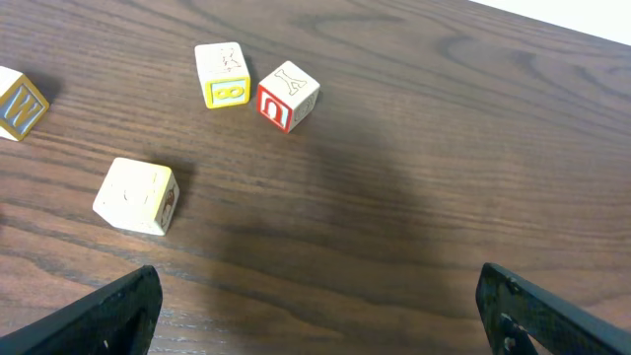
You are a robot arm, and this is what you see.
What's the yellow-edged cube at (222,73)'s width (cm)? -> 3 cm
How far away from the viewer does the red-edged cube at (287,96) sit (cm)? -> 21 cm
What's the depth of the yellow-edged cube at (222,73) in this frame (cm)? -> 20 cm
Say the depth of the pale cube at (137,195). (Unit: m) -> 0.16 m
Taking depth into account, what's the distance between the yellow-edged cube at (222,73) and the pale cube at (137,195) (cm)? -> 9 cm
